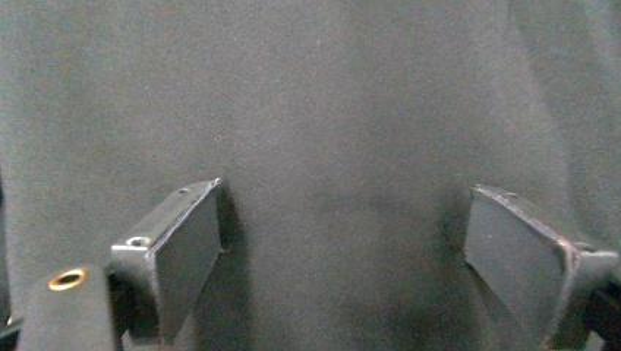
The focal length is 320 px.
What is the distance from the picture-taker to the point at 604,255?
0.198 feet

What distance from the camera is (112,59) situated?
108 millimetres

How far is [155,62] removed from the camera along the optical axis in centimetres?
10.9

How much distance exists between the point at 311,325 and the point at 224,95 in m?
0.079

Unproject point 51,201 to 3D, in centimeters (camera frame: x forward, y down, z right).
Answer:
(9.8, 0.8, -8.0)

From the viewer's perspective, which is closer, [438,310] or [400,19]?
[438,310]

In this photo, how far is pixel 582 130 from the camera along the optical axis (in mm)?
130

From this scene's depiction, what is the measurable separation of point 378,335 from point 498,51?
0.399ft

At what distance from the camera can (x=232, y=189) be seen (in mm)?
103

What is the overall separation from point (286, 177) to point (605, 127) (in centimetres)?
13.3

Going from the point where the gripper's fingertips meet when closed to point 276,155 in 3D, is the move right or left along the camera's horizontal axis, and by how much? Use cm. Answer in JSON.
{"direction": "left", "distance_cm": 2.0}

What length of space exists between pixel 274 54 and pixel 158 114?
0.166 feet

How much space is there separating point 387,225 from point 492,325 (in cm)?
4.4

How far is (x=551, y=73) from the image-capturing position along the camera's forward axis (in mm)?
133

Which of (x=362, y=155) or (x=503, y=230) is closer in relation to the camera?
(x=503, y=230)

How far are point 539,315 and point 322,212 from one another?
60mm

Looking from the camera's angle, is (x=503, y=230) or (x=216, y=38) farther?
(x=216, y=38)

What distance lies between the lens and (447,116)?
0.109 metres

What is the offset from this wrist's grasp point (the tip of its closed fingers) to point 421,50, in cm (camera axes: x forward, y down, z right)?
(1.9, -5.8, 3.7)

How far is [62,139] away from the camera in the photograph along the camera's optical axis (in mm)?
102

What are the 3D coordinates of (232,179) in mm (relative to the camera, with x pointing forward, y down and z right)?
(103, 1, -25)

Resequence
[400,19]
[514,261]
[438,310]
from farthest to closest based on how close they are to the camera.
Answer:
[400,19], [438,310], [514,261]

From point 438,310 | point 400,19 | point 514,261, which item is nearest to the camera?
point 514,261

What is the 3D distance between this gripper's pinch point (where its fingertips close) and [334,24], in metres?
0.062

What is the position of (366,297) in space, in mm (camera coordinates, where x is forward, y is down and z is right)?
(98, 38, 17)

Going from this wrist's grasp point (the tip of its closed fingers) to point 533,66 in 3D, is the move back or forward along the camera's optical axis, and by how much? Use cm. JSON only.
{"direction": "forward", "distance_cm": 2.0}

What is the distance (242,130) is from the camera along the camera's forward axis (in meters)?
0.105
